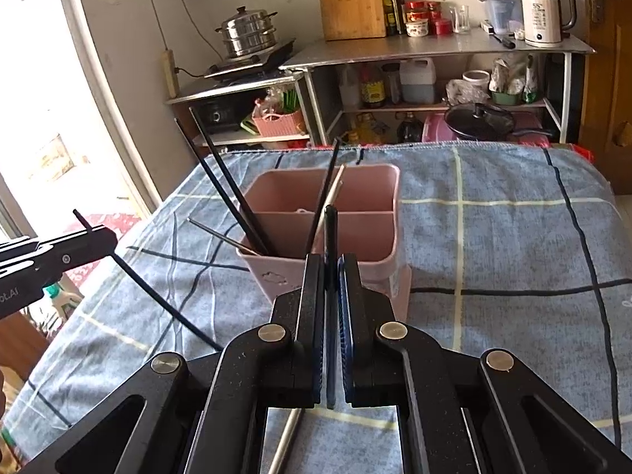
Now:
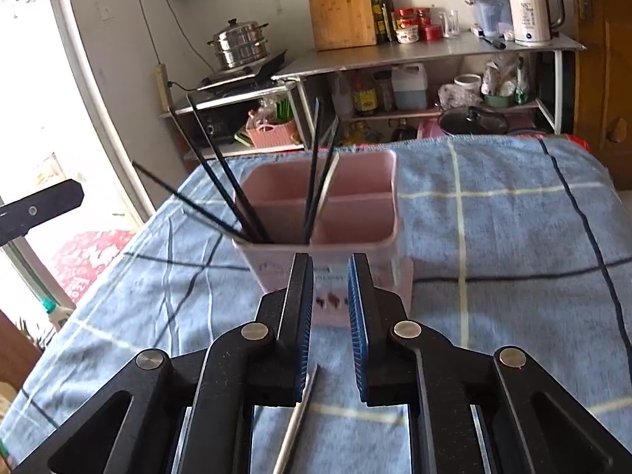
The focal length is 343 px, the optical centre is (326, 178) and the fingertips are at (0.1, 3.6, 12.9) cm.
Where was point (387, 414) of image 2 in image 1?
[378, 420]
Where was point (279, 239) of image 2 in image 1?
[282, 247]
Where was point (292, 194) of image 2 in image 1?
[294, 204]
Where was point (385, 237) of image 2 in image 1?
[384, 257]
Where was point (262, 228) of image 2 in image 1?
[264, 236]
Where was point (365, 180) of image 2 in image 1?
[368, 193]
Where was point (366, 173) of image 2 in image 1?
[369, 187]
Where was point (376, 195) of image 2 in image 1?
[378, 212]
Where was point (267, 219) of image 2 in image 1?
[269, 227]
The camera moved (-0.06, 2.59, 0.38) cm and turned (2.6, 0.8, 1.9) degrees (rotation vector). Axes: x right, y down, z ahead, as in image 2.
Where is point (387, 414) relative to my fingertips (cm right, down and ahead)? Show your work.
Match in image 1: (378, 420)
Lens distortion: too large to triangulate
Depth ~ 22.6 cm
Right of the camera ~ 4.9 cm
Down from the camera ~ 19.1 cm
From the fingertips = (right, down, depth) - fingertips = (4.9, 19.1, 22.6) - (0.1, 3.6, 12.9) = (4.8, 15.5, 9.7) cm
Between the fingers? no
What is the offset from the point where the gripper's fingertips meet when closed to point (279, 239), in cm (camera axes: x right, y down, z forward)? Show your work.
Match in image 1: (282, 247)
Lens distortion: small
Corrected for the turn = (282, 247) rotated by (-2.6, -0.8, -1.9) degrees = (279, 265)
Parallax in y = 265 - 239 = 26 px
Pixels from centre = 265 - 178 = 87 px
Depth = (focal length * move down - pixels from centre * move ahead) / parallax = (343 * 2.59 - 87 * 0.38) / 26 = (888.37 - 33.06) / 26 = 855.31 / 26 = 32.9 cm
Right of the camera = (x - centre x) * depth / focal length = (279 - 326) * 32.9 / 343 = -4.5 cm
Down from the camera = (y - centre y) * depth / focal length = (239 - 178) * 32.9 / 343 = 5.9 cm
From the fingertips = (right, down, depth) - fingertips = (-4.5, 5.9, 32.9) - (0.1, 3.6, 12.9) = (-4.6, 2.3, 20.0) cm
Between the fingers? no
